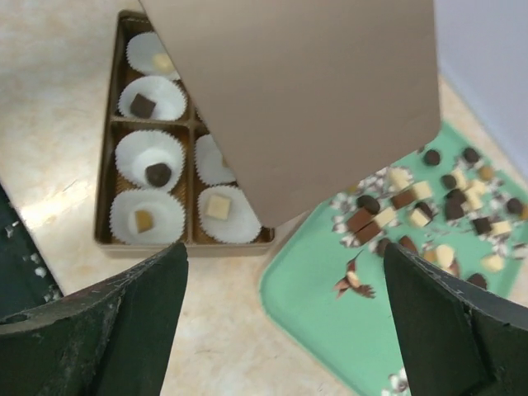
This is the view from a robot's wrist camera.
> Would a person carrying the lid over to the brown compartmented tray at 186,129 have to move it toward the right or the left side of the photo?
Left
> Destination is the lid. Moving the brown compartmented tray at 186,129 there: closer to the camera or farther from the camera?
Closer
